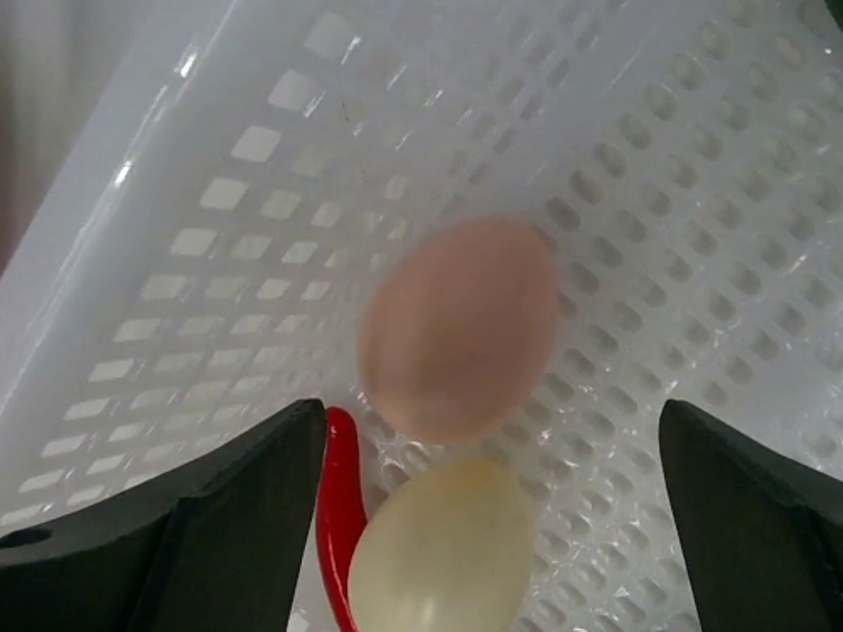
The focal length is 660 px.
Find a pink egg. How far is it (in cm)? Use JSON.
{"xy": [457, 329], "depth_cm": 15.5}
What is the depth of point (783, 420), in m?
0.181
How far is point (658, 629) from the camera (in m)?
0.202
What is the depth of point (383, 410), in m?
0.163
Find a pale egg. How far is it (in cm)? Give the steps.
Location: (440, 563)
Edge pixels: (361, 536), (526, 591)
Apparent size = sqrt((526 - 361)**2 + (591 - 536)**2) = 174 px
Physical size ~ 4.7 cm
Depth = focal length * physical size / apparent size = 660 * 4.7 / 174 = 17.8 cm
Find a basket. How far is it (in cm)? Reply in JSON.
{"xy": [744, 290], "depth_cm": 17.6}
